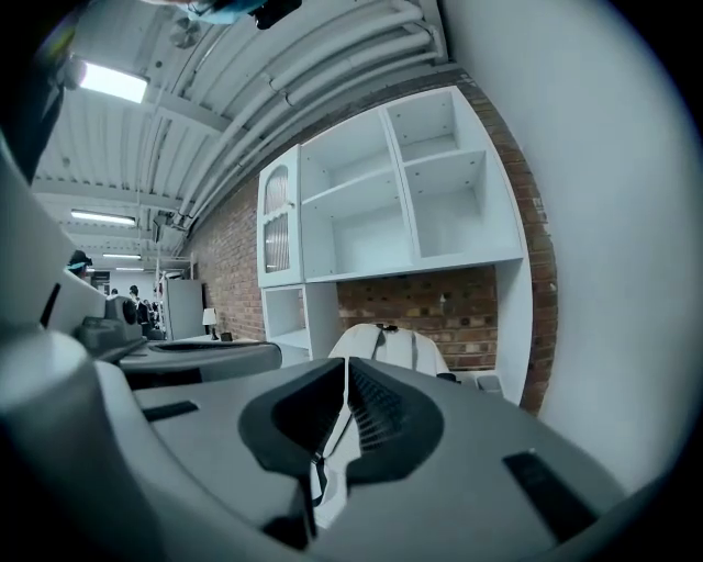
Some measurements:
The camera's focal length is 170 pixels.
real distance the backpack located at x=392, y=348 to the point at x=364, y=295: 16.5 inches
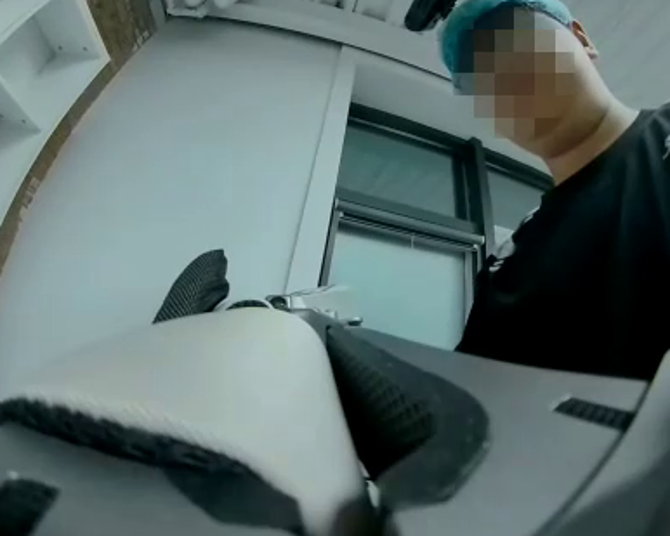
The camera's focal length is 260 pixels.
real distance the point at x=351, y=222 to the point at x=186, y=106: 36.2 inches
